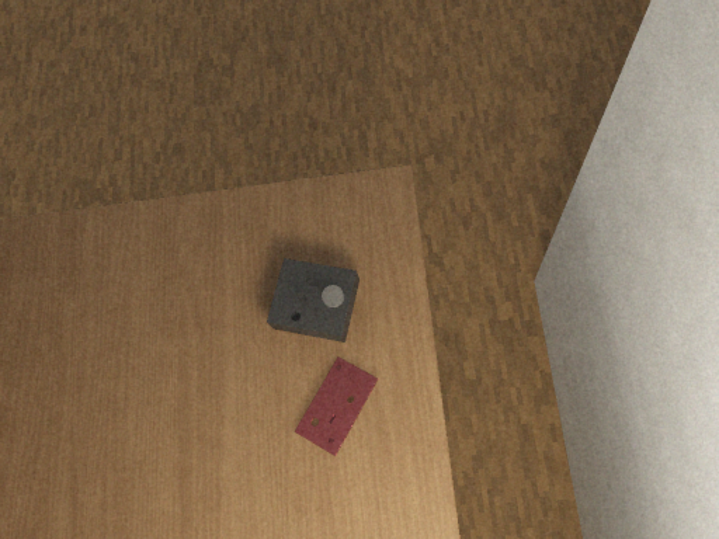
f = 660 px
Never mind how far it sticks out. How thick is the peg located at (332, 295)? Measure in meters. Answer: Roughly 0.035 metres.
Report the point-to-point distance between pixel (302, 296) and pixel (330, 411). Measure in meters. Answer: Roughly 0.186 metres.
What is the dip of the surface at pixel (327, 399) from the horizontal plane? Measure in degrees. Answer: Roughly 0°.
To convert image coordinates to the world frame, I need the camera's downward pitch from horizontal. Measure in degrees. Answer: Roughly 69°.
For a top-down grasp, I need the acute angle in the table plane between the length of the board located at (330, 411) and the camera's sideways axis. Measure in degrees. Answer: Roughly 60°.
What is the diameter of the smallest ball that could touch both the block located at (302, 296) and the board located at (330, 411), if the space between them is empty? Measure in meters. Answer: Roughly 0.026 metres.
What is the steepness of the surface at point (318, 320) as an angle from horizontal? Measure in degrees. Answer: Roughly 0°.
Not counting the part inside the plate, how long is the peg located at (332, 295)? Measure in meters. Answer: Roughly 0.010 metres.
